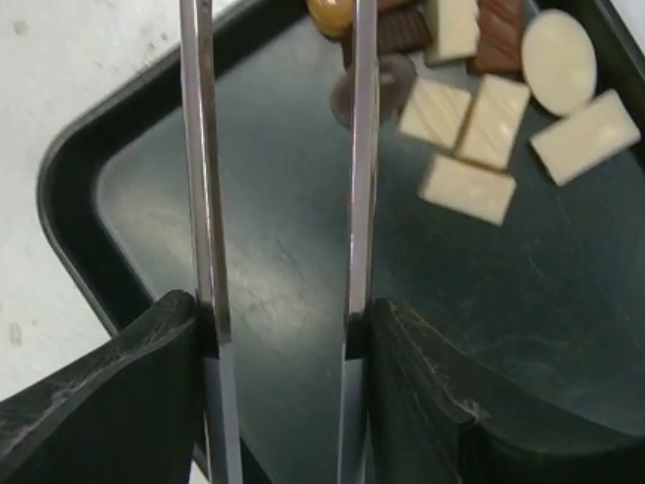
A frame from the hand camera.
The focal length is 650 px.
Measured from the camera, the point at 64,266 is 28 cm away.
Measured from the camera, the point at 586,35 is 25 cm away.
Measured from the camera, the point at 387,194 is 28 cm away.
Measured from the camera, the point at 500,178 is 27 cm away.
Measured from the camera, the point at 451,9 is 25 cm away.
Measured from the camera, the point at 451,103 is 26 cm away.
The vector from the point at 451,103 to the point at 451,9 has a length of 4 cm.
